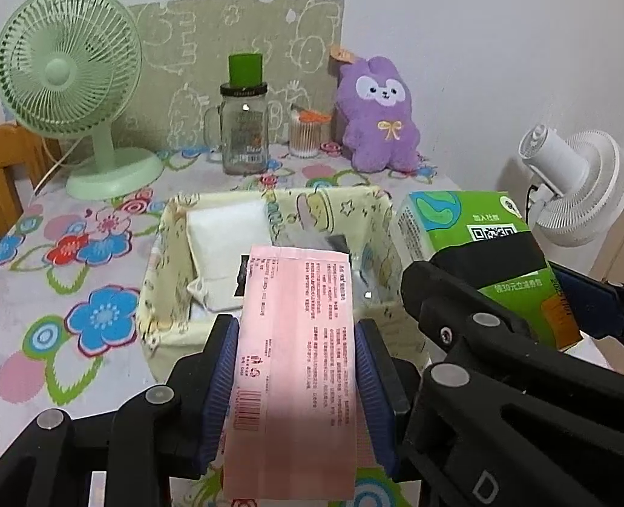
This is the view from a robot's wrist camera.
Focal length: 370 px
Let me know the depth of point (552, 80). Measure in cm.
About 70.2 cm.
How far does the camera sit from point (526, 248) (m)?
About 0.122 m.
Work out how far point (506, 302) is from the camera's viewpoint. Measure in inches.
About 4.3 in.
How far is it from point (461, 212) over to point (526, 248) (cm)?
About 2.9 cm.
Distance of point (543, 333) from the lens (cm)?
About 10.3 cm.
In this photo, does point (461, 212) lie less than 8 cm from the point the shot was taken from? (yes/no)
No.
